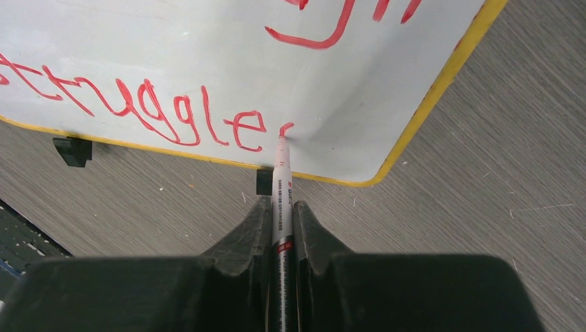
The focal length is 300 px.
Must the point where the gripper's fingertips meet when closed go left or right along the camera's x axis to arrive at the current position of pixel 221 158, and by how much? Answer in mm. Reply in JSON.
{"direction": "left", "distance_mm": 47}

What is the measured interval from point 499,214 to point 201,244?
258 millimetres

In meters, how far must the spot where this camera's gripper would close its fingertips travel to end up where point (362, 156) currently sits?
0.06

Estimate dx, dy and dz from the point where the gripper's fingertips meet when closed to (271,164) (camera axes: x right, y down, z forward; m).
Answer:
(-0.010, -0.022, 0.064)

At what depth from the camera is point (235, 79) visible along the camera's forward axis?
142 millimetres

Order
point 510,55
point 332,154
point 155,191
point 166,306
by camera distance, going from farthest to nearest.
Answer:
point 155,191, point 510,55, point 332,154, point 166,306

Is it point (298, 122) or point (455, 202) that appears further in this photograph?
point (455, 202)

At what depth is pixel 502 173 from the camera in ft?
0.76

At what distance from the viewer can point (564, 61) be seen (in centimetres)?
20.5

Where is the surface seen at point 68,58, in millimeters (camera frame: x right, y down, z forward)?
(-114, -57, 152)

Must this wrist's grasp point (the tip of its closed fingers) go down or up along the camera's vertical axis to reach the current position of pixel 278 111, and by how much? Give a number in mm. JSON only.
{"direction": "up", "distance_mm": 49}

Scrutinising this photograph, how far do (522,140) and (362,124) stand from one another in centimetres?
15.3

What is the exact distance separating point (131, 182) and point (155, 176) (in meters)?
0.03

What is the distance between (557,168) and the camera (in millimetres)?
224

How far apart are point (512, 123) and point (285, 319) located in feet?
0.74

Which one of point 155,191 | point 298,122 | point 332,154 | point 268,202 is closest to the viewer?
point 268,202

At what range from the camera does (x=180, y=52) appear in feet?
0.44

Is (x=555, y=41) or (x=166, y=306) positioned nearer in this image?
(x=166, y=306)

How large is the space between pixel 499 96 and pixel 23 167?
415mm

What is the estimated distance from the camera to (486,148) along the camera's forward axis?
227mm

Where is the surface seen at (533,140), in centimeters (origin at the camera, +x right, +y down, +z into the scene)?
(18.3, -2.2, 22.1)

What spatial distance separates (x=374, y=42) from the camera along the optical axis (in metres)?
0.11

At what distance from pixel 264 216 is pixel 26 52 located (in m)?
0.15

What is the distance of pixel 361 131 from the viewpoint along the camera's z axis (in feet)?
0.52

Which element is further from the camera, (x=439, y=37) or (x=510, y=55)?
(x=510, y=55)

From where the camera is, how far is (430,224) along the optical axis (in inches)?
9.78

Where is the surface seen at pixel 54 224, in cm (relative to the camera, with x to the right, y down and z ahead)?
(-23.3, 5.4, 29.4)
